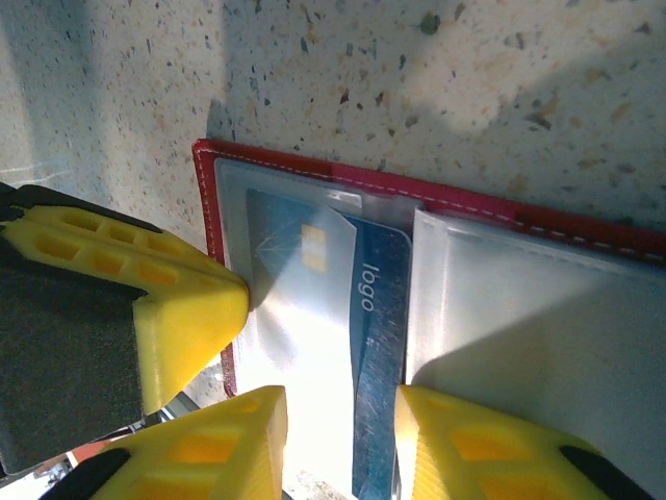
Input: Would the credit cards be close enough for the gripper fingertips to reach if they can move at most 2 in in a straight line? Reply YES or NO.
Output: YES.
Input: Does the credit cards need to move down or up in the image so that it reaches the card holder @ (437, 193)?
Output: Up.
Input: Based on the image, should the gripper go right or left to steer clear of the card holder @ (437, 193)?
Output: Left.
